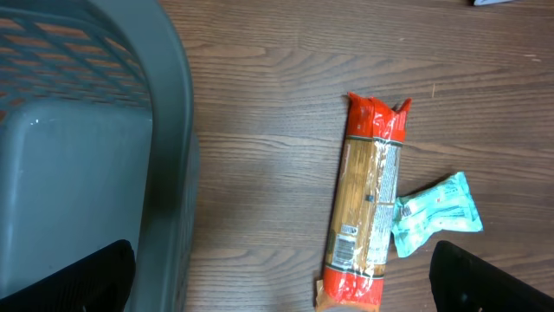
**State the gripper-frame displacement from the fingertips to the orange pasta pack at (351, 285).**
Right 9.9 centimeters, down 25.0 centimeters, forward 19.3 centimeters.

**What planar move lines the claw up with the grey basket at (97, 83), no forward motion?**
Left 17.4 centimeters, up 1.7 centimeters.

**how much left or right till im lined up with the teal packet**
Right 22.2 centimeters.

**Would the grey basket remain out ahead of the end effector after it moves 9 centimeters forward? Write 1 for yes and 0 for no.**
1

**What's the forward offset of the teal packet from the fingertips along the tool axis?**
24.6 centimeters.

